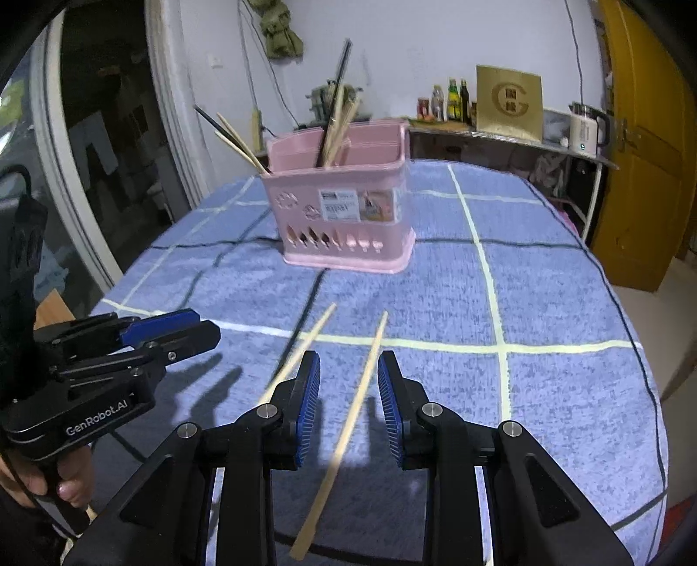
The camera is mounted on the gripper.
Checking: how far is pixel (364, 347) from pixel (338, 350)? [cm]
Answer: Straight-line distance, pixel (364, 347) to pixel (338, 350): 2.1 centimetres.
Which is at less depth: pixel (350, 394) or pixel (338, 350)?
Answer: In this photo, of pixel (350, 394) and pixel (338, 350), the one closer to the camera is pixel (350, 394).
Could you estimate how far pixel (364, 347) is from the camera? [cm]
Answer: The camera sees pixel (364, 347) at a depth of 20.4 centimetres.
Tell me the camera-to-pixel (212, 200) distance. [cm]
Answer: The distance from the camera to pixel (212, 200) is 58.8 centimetres.
